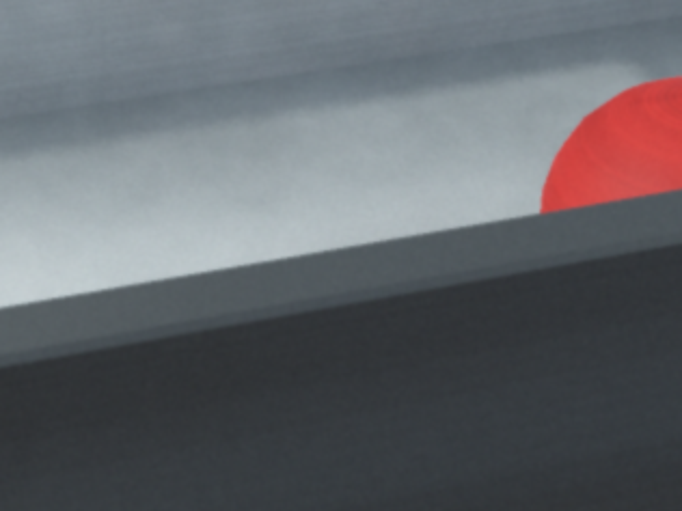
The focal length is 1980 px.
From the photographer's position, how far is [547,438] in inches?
10.07

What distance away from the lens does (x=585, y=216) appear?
251 mm

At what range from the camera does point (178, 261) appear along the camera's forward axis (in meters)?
0.435

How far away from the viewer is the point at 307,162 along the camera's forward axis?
0.477 metres

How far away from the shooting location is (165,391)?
23.1cm

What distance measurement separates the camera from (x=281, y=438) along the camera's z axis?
24.0 centimetres

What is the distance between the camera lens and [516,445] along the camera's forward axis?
0.255 m

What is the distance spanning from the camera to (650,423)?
0.856 ft

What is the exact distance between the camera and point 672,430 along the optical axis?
0.863 ft
